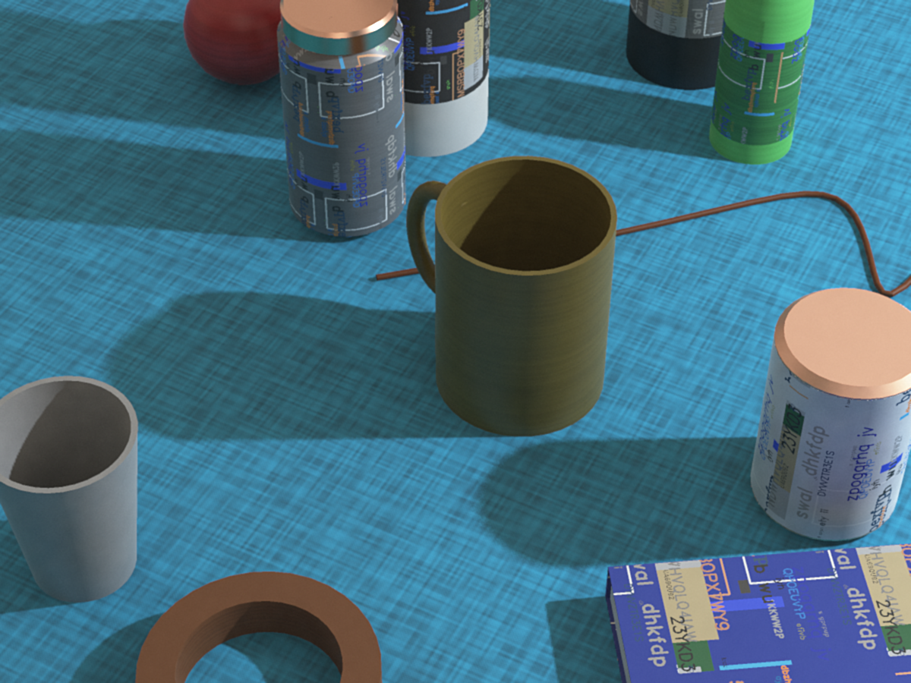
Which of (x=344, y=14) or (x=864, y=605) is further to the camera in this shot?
(x=344, y=14)

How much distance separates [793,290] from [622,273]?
0.10m

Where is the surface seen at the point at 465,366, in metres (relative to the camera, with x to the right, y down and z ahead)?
(0.005, 0.013, 0.990)

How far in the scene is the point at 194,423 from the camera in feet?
3.34

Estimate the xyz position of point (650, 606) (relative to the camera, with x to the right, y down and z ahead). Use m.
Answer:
(0.091, 0.124, 0.904)

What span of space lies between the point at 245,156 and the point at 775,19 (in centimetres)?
32.6

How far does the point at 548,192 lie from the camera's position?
3.300 feet

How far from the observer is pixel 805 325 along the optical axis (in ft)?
3.00

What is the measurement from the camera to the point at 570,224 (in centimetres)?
101.3

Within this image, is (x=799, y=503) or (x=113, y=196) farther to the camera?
(x=113, y=196)

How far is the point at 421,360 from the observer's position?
41.39 inches

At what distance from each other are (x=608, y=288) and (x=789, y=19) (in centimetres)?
22.7

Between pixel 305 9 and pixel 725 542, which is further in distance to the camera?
pixel 305 9

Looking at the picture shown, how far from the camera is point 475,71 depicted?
114.8 centimetres

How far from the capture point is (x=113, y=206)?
1142mm

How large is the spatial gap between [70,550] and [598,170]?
1.401 ft

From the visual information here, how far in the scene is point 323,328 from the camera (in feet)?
3.51

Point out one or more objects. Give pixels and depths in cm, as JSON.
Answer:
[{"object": "mug", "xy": [515, 320], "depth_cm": 95.3}]
